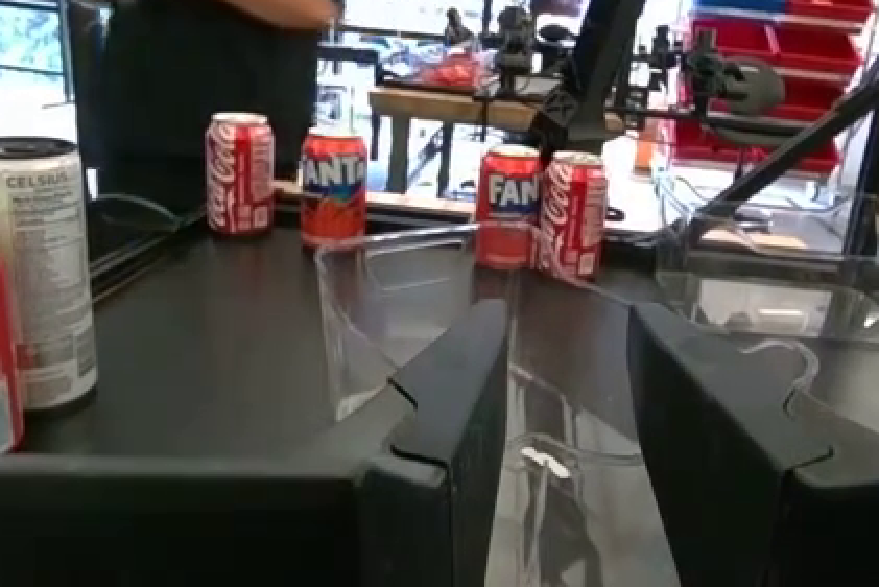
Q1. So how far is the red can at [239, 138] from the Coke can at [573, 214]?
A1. 35.0 cm

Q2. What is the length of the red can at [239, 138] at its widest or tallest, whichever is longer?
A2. 13.1 cm

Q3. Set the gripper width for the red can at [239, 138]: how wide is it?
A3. 6.6 cm

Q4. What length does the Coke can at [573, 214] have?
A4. 12.6 cm

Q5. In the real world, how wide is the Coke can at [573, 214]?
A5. 6.3 cm

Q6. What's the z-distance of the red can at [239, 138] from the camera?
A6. 69.4 cm

